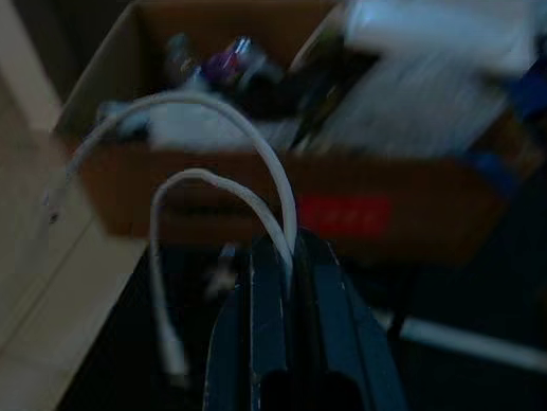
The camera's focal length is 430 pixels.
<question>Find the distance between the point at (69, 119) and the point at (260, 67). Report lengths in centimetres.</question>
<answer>Close to 25.2 cm.</answer>
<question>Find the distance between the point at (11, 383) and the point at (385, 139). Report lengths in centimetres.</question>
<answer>Close to 87.8 cm.</answer>
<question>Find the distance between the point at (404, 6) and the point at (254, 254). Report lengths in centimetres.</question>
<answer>Close to 39.9 cm.</answer>
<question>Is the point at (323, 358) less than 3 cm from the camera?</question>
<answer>No.</answer>
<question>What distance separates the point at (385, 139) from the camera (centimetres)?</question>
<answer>Around 41.9 cm.</answer>
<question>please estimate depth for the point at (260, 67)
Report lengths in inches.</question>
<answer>The point at (260, 67) sits about 22.3 in away.</answer>
